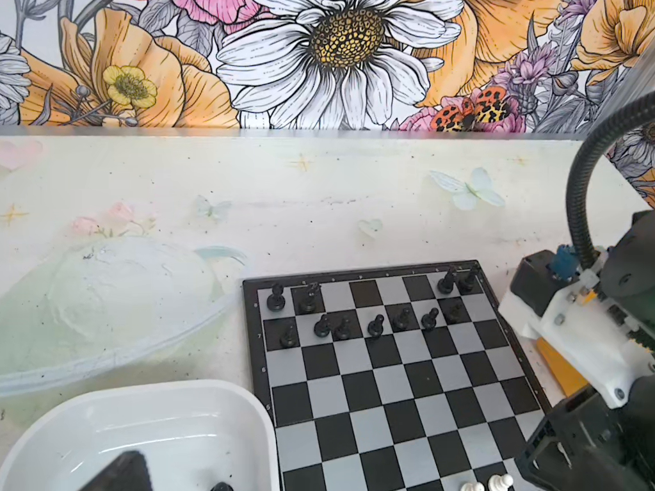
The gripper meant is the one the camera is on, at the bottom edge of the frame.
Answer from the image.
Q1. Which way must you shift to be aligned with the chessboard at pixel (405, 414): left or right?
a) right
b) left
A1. a

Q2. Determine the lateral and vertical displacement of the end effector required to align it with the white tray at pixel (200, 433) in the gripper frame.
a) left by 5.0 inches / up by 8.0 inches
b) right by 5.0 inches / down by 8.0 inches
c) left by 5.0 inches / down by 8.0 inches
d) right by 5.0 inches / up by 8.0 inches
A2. c

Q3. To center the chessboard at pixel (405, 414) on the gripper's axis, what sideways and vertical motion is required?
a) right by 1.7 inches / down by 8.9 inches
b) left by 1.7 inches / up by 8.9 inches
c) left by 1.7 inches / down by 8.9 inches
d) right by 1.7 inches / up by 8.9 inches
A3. a

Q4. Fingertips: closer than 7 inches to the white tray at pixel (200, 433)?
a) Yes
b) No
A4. b

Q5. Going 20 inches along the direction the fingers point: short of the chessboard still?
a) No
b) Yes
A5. a

